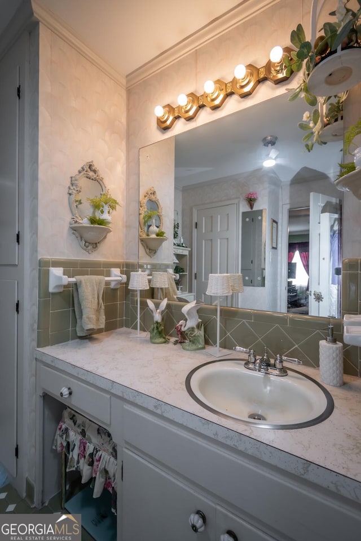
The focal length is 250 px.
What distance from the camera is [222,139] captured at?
1374 mm

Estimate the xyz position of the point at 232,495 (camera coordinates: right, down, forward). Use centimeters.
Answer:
(14, 60, 68)

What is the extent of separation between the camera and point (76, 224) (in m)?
1.48

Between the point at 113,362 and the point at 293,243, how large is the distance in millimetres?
991

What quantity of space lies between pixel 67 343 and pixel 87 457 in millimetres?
563

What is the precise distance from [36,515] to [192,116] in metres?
2.31

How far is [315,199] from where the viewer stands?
3.67 feet

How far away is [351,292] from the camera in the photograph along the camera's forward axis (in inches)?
39.6

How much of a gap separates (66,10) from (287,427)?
80.8 inches

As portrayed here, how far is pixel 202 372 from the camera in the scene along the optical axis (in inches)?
40.6

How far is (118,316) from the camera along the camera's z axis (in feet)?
5.84

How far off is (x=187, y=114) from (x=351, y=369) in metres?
1.52

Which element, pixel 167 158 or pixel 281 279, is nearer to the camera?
pixel 281 279

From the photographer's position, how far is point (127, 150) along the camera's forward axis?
1805mm

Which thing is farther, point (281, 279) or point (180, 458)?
point (281, 279)

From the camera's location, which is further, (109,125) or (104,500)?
(109,125)

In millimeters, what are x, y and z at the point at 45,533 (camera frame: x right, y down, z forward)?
(-625, 1220, 1170)

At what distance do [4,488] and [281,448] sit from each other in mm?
1747

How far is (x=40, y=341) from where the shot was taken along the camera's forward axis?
53.1 inches

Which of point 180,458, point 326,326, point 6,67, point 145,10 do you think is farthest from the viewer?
point 6,67

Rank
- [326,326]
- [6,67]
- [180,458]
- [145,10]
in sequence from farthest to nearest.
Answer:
[6,67], [145,10], [326,326], [180,458]

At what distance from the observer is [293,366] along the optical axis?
3.62ft

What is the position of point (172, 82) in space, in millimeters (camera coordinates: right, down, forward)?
(-47, -1154, 1551)
